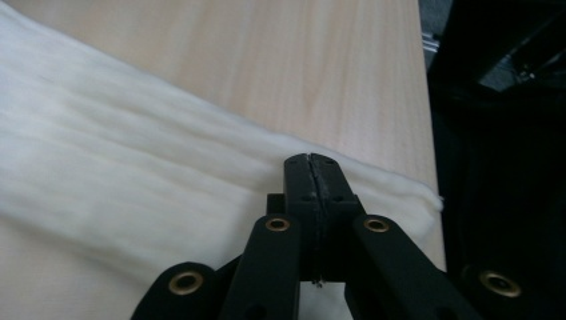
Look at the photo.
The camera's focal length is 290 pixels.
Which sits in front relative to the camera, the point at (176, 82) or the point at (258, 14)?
point at (176, 82)
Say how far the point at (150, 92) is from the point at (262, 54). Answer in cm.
6
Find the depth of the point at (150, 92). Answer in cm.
14
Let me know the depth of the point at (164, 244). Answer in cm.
11
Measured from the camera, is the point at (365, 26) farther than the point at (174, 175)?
Yes
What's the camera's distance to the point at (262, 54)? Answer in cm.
16
